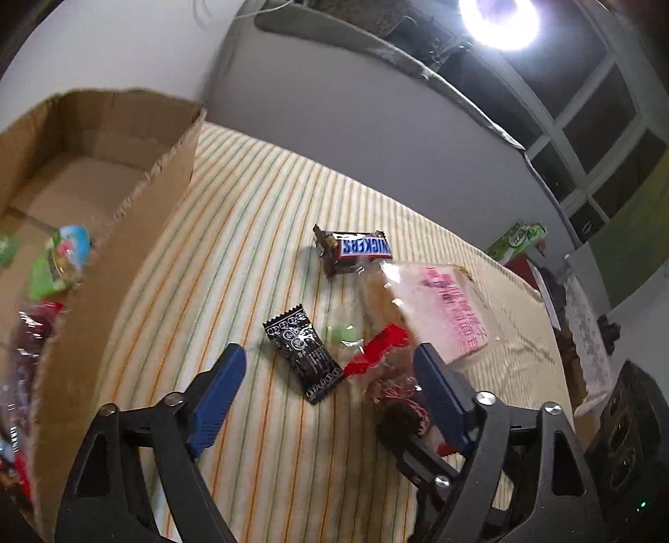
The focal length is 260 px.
Which one is farther, camera-wise: the spot at 185,340 or the spot at 472,368? Return JSON.
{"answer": "spot at 472,368"}
Which one is closer to the lens, the spot at 387,110 or the spot at 422,349, in this image? Return JSON.
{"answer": "spot at 422,349"}
Is the spot at 392,371 more remote from the camera than the spot at 514,239? Return JSON.
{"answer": false}
What is the depth value of the spot at 384,461 (cm)? Return JSON.
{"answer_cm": 11.8}
how far the spot at 387,110 from the spot at 384,461
Measure in cm. Return JSON.
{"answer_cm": 66.8}
